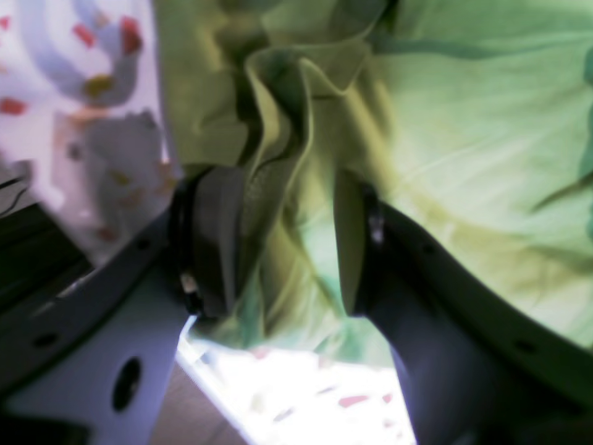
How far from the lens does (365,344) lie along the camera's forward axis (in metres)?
0.166

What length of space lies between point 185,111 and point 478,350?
0.411 feet

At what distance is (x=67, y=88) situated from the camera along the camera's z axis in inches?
5.30

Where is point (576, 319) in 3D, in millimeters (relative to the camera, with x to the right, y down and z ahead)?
(143, 50, 178)

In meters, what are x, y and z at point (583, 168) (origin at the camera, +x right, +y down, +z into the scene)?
(0.130, -0.025, 0.158)

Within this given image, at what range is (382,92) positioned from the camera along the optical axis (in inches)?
5.42

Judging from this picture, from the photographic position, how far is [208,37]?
137mm

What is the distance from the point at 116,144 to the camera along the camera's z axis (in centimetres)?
13.4

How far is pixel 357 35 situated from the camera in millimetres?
138

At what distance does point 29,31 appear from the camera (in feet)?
0.409

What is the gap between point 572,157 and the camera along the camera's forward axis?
0.156 meters

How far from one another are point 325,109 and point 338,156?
1.9 cm

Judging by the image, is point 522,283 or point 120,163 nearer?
point 120,163

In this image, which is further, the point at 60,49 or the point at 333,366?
the point at 333,366

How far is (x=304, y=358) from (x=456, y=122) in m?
0.128

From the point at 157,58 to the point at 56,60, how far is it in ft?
0.130

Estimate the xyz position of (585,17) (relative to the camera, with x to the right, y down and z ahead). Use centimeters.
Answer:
(12.3, -8.7, 14.6)

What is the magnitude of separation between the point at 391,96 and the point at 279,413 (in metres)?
0.167

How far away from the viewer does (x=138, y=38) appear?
13.3 centimetres

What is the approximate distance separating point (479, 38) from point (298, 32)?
0.251 ft
